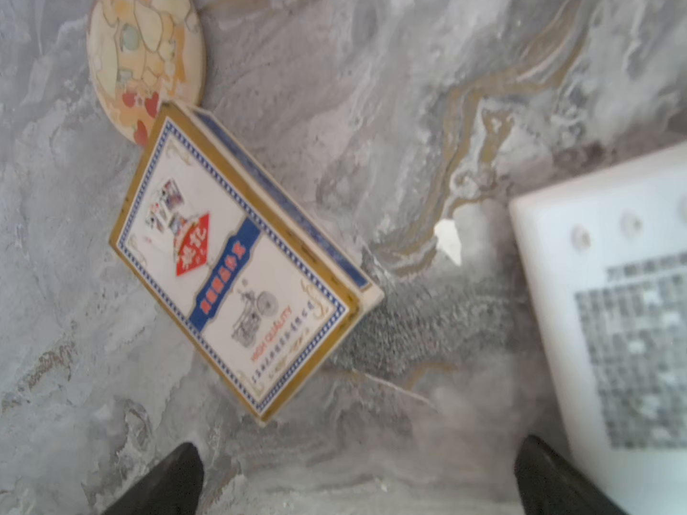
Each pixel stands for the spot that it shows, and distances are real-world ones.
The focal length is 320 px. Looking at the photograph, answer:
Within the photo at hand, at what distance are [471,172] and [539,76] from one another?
0.084 feet

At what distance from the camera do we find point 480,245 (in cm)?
9.0

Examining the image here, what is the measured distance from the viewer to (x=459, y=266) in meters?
0.09

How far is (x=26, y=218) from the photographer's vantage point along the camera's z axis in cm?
18.4

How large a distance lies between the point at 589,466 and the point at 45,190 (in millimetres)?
245

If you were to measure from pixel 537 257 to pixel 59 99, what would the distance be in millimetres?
204

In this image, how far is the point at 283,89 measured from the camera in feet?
0.36

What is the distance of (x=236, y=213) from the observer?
0.10 m

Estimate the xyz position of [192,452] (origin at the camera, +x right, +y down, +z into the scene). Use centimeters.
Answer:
(-4.2, 5.1, 8.9)

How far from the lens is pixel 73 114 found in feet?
0.51

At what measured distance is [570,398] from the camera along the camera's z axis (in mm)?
70

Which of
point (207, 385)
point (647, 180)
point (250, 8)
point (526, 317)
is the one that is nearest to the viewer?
point (647, 180)

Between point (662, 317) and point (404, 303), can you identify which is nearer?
point (662, 317)

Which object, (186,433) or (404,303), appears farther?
(186,433)

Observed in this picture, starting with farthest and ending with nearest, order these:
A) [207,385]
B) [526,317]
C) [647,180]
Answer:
[207,385]
[526,317]
[647,180]

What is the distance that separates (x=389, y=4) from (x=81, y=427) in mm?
257

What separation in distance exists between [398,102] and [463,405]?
8.9cm

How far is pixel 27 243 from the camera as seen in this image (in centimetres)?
18.8

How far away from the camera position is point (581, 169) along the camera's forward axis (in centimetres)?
7.8

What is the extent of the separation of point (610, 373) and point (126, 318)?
7.49 inches

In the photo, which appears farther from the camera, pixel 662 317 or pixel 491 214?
pixel 491 214

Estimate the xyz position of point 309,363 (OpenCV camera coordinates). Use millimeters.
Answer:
(-10, 31, 98)

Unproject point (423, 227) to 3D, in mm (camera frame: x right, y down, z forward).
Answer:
(24, -8, 96)
